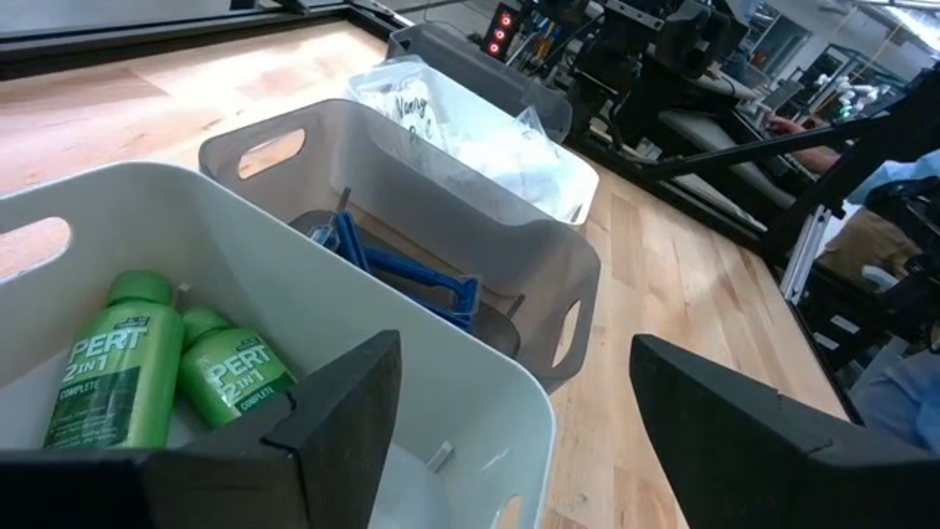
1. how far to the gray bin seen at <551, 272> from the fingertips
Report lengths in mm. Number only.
232
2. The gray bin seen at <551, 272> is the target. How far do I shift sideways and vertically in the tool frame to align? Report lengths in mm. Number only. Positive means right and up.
44, -62
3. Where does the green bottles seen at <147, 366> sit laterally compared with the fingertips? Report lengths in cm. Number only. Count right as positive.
-14.5
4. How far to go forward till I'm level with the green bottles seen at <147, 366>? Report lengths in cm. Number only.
7.2
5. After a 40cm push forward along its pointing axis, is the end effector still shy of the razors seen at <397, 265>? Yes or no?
No
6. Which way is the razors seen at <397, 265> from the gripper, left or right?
left
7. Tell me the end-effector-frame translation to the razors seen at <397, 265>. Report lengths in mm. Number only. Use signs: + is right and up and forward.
-60, -47, 191
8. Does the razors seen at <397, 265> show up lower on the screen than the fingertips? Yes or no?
No
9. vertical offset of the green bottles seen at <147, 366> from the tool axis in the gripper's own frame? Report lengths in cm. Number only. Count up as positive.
-4.9
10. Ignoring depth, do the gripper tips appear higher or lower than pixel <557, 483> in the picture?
Higher
